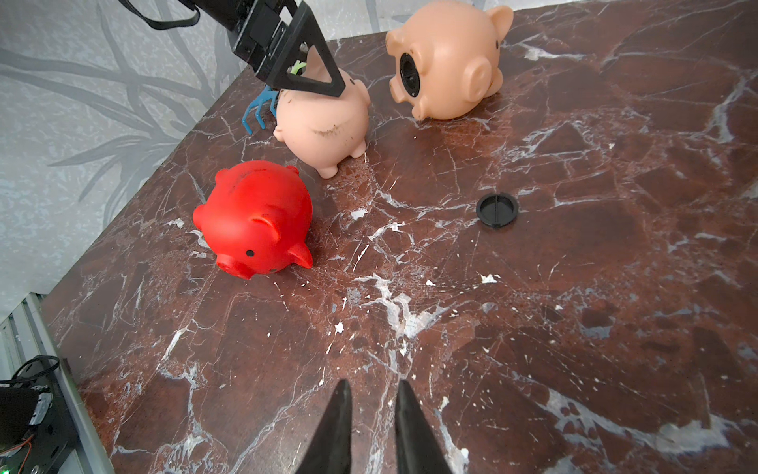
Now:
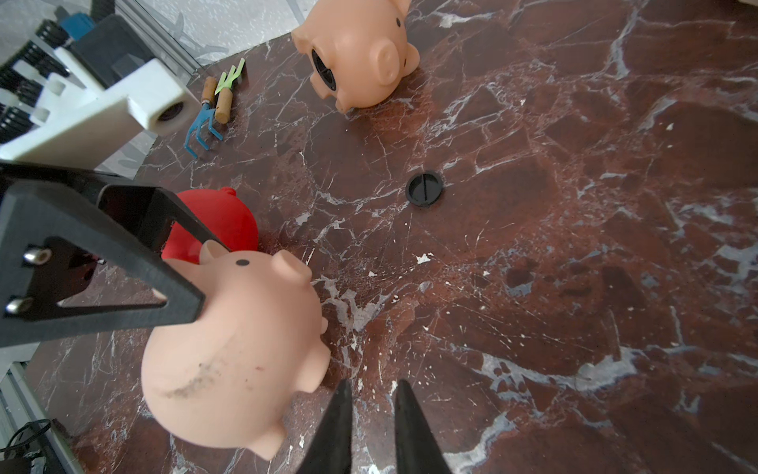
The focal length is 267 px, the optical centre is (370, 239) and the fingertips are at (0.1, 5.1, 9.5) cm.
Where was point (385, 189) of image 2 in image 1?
[452, 202]
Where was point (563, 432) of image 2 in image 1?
out of view
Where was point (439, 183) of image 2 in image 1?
[514, 207]
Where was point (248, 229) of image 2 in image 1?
[305, 209]
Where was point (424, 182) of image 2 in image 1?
[495, 204]
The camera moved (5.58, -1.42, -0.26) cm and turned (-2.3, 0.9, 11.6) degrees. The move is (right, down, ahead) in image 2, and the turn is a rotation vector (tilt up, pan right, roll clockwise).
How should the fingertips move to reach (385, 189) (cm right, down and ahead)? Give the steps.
Match in image 1: (452, 202)
Lens distortion: small
Without the rotation = (452, 202) rotated by (2.3, -0.9, -11.6) degrees = (438, 176)
Parallax in x = 438 − 385 = 53 px
Pixels from centre = 438 − 370 = 68 px
Depth = (focal length × move right − pixels from centre × move ahead) ÷ parallax = (267 × 5.58 − 68 × (-0.26)) ÷ 53 = (1489.86 − (-17.68)) ÷ 53 = 1507.54 ÷ 53 = 28.4 cm
Right of the camera ≈ 1.7 cm
Down from the camera ≈ -4.9 cm
Offset = (right, down, depth) − fingertips = (1.7, -4.9, 28.4) − (0.1, 5.1, 9.5) = (1.6, -10.0, 18.9) cm
Between the fingers? no
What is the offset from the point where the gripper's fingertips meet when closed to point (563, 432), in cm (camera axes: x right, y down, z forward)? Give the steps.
Match in image 1: out of view, so can't triangulate
Depth ≈ 15.8 cm
Right of the camera ≈ 11.5 cm
Down from the camera ≈ 10.7 cm
Offset = (right, down, depth) − fingertips = (11.5, 10.7, 15.8) − (0.1, 5.1, 9.5) = (11.4, 5.6, 6.3) cm
Between the fingers? no
